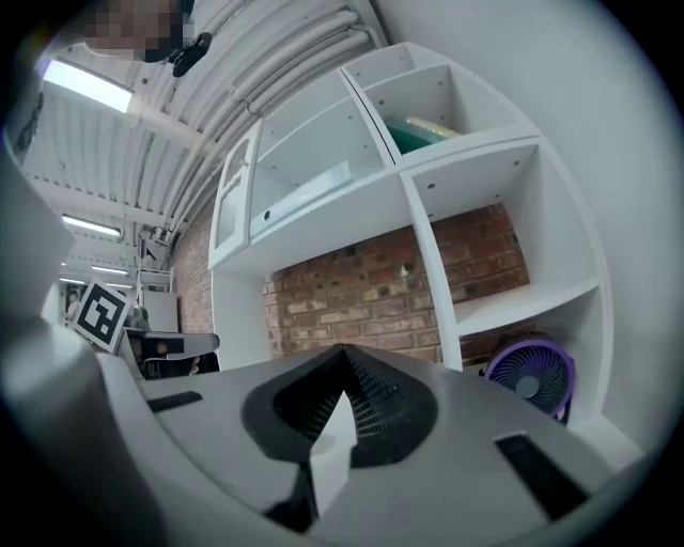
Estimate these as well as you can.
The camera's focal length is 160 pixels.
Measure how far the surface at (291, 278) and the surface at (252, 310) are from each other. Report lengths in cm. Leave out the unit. 23.3
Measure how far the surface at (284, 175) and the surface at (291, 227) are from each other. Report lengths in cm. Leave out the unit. 36.9
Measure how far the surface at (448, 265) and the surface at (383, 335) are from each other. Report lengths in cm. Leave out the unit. 32.6
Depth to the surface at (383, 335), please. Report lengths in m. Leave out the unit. 0.538
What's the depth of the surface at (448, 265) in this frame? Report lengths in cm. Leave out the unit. 47.4
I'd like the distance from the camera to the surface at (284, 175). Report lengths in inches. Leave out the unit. 23.1
